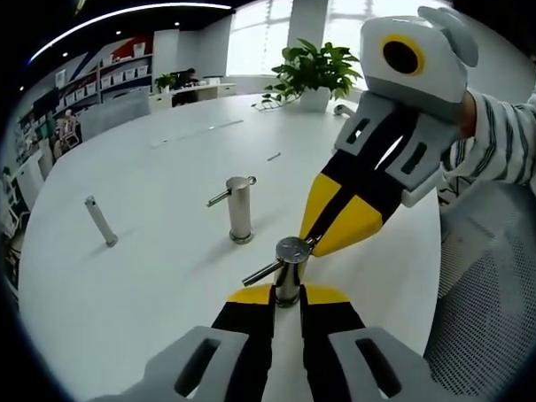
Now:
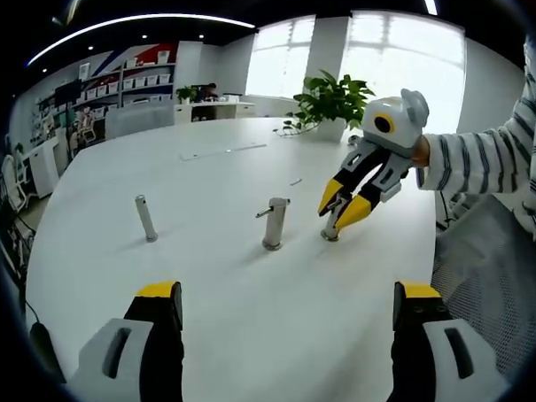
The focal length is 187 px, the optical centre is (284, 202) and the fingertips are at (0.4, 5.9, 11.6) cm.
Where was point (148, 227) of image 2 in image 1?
[104, 230]
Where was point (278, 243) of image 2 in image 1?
[248, 234]
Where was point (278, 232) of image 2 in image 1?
[246, 220]
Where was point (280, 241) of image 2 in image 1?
[250, 231]
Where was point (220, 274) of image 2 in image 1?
[177, 279]
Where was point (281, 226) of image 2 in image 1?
[247, 212]
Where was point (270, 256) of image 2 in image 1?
[238, 251]
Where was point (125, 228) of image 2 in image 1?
[89, 235]
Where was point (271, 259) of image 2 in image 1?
[238, 255]
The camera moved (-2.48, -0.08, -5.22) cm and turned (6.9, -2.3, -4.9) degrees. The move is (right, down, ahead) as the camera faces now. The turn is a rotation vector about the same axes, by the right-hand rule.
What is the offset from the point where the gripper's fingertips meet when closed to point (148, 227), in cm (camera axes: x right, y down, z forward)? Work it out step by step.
In image 1: (104, 230)
Lens distortion: too large to triangulate
Depth by eye ≈ 18.9 cm
Right of the camera ≈ -17.2 cm
Down from the camera ≈ 3.1 cm
From the fingertips = (right, down, depth) - fingertips = (-17.2, 3.1, 18.9) - (0.4, 5.9, 11.6) = (-17.6, -2.8, 7.3) cm
Would the fingertips close on that exact spot? no
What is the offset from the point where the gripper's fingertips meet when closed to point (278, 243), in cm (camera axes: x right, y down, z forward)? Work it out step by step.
In image 1: (248, 234)
Lens distortion: small
With the camera's turn undone = (248, 234) rotated by (-6.9, 2.3, 4.9) degrees = (251, 254)
Parallax in x = 251 - 278 = -27 px
Pixels from centre = 251 - 284 = -33 px
Depth = (focal length × move right - pixels from centre × move ahead) / parallax = (187 × (-2.48) - (-33) × (-5.22)) / (-27) = (-463.76 - 172.26) / (-27) = -636.02 / (-27) = 23.6 cm
Right of the camera = (x - centre x) × depth / focal length = (278 - 284) × 23.6 / 187 = -0.8 cm
Down from the camera = (y - centre y) × depth / focal length = (243 - 202) × 23.6 / 187 = 5.2 cm
From the fingertips = (right, down, depth) - fingertips = (-0.8, 5.2, 23.6) - (0.4, 5.9, 11.6) = (-1.2, -0.7, 12.0) cm
Would the fingertips close on that exact spot? no
